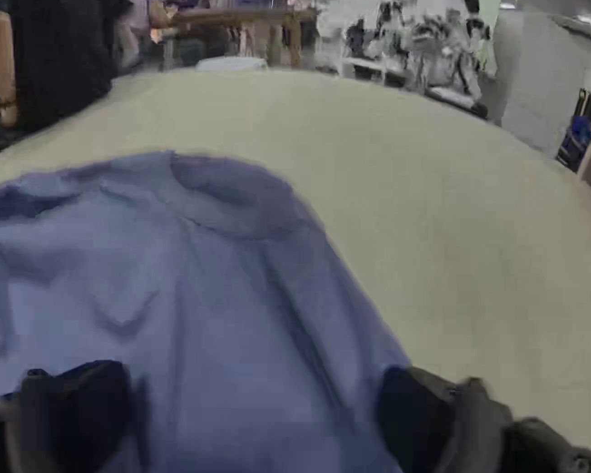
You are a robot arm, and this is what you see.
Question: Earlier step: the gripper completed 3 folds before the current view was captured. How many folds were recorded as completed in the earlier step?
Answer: The earlier step recorded 3 folds.

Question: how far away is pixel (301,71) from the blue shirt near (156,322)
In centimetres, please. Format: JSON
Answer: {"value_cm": 77.8}

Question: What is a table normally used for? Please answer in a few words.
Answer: Holding items or working on

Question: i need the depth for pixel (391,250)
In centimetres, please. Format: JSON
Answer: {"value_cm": 16.8}

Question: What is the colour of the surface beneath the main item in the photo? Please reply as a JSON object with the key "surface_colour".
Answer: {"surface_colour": "beige"}

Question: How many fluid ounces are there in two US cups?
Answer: There are 16 US fluid ounces in two US cups.

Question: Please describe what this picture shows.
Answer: A piece of blue-purple fabric lies on a pale surface between dark gripper parts at the bottom of the view, with a cluttered room in the background.

